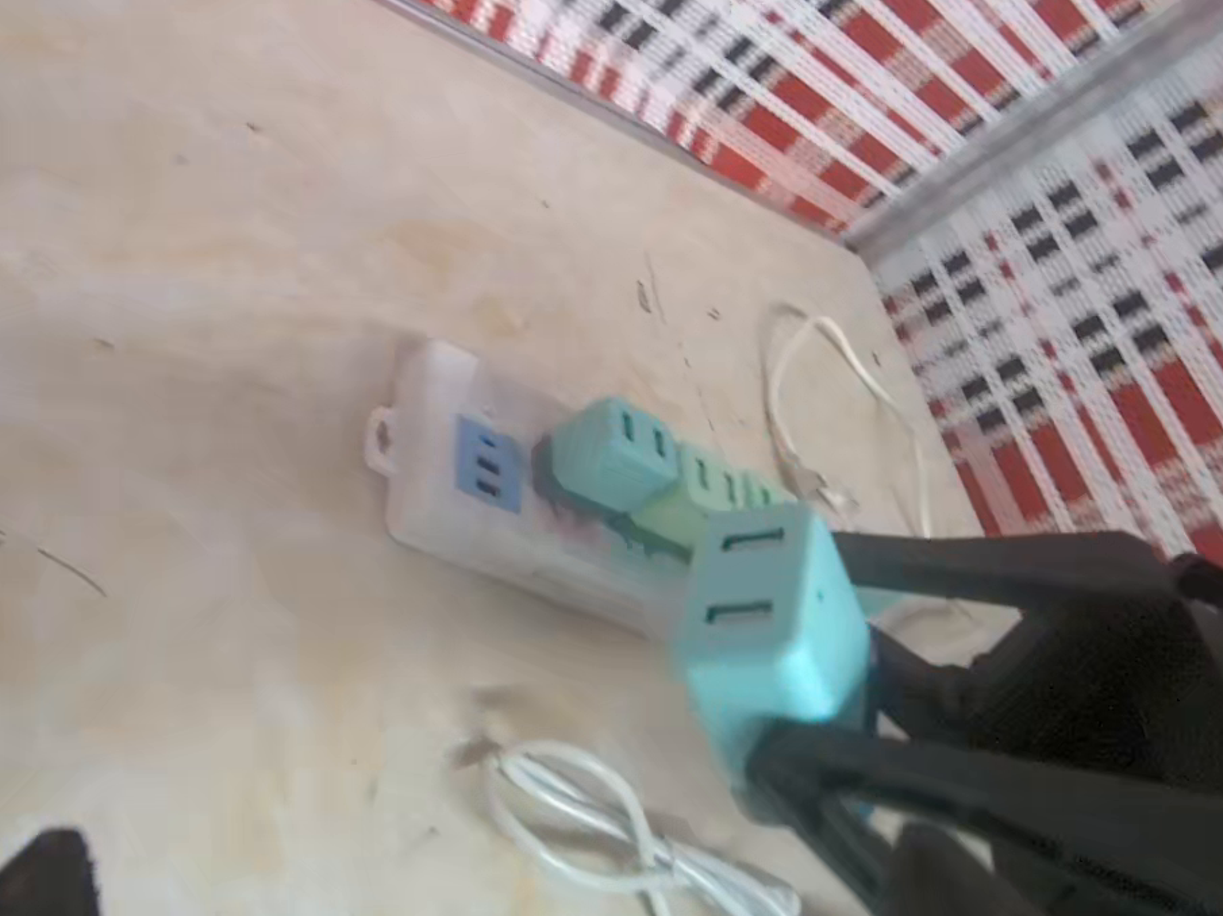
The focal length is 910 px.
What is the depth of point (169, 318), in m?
0.340
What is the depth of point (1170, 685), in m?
0.175
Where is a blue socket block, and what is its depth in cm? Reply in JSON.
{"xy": [772, 626], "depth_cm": 16.0}
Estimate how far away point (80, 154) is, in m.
0.348
